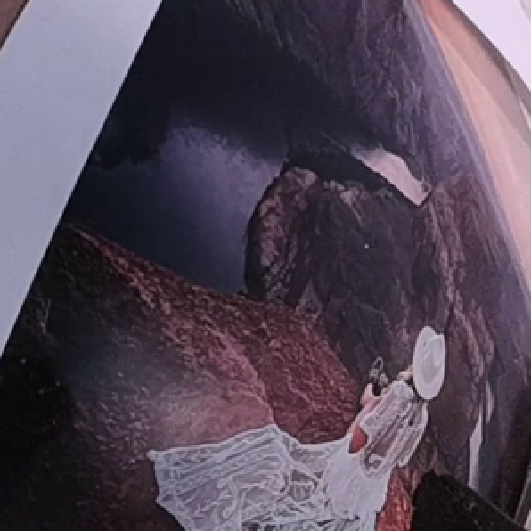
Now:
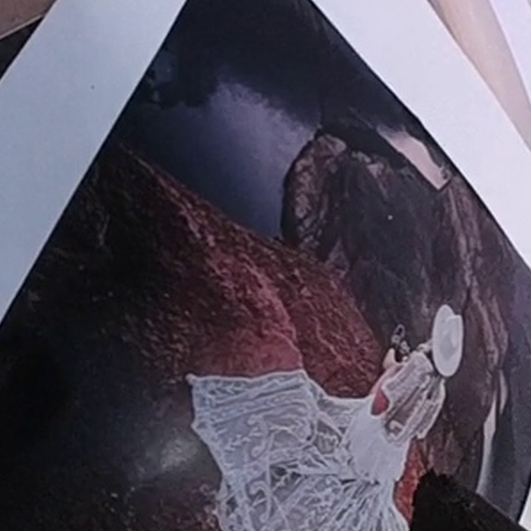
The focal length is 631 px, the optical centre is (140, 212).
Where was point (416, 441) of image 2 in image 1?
[397, 469]
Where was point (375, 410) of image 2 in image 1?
[353, 448]
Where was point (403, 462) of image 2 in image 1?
[384, 492]
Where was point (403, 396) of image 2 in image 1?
[383, 428]
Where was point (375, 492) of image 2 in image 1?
[355, 527]
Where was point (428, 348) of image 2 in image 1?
[409, 374]
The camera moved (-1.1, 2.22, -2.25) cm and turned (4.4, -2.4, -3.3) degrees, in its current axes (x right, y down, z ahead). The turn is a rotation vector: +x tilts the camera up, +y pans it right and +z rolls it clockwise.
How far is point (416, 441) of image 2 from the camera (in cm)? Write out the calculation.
Same point in image 1: (397, 469)
Lens distortion: too large to triangulate
Depth by eye ≈ 19.1 cm
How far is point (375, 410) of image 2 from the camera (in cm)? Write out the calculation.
Same point in image 1: (353, 448)
Lens distortion: too large to triangulate
Depth by eye ≈ 17.9 cm
